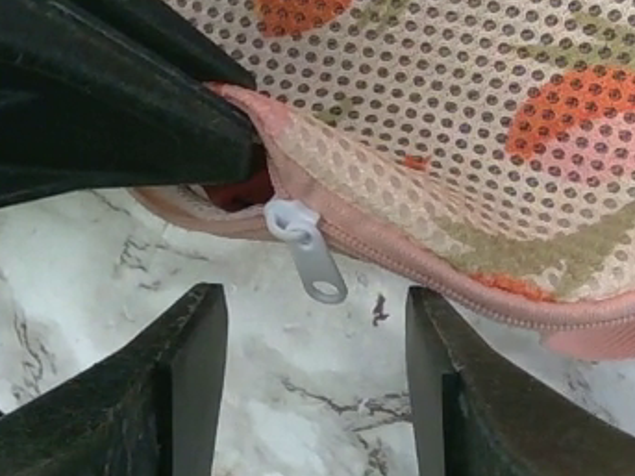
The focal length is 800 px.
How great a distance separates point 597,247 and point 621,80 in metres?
0.031

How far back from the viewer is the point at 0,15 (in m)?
0.103

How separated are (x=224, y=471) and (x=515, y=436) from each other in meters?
0.172

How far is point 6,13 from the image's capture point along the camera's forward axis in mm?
104

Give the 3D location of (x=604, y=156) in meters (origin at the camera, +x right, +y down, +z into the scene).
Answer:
(0.051, -0.014, 0.140)

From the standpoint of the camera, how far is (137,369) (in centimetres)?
10.2

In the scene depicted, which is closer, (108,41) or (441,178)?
(108,41)

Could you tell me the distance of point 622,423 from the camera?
0.652ft

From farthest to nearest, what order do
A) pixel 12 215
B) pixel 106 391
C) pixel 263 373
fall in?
1. pixel 12 215
2. pixel 263 373
3. pixel 106 391

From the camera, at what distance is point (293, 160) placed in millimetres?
133

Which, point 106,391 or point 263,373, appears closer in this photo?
point 106,391

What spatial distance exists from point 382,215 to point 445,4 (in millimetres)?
41

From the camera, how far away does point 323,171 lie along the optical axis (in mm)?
134

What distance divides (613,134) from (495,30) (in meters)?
0.028

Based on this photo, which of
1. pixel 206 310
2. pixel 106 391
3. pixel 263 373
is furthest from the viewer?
pixel 263 373

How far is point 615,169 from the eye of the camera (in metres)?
0.141

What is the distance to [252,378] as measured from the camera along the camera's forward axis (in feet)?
0.759

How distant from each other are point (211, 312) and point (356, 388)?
9.9cm

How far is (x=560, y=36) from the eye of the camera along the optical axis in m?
0.139

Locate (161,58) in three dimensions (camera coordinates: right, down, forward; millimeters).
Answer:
(-24, -28, 124)

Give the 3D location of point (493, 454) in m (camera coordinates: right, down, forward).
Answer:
(0.016, 0.020, 0.074)

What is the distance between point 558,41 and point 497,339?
9.1cm

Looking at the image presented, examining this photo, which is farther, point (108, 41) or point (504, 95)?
point (504, 95)
